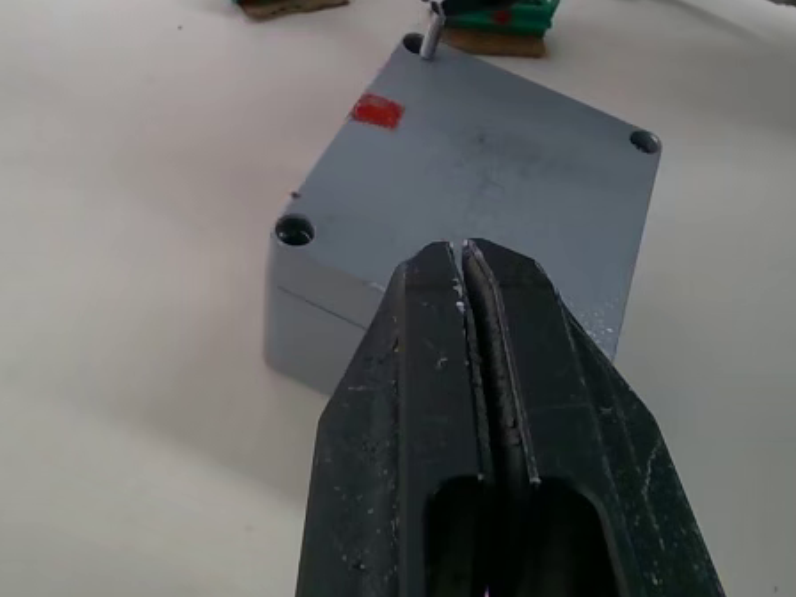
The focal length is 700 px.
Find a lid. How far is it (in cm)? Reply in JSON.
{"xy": [489, 164], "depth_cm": 15.3}
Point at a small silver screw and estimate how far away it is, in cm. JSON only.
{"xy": [430, 38], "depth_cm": 16.5}
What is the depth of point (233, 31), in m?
0.24
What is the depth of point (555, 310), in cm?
7.2
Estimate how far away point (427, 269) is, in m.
0.08
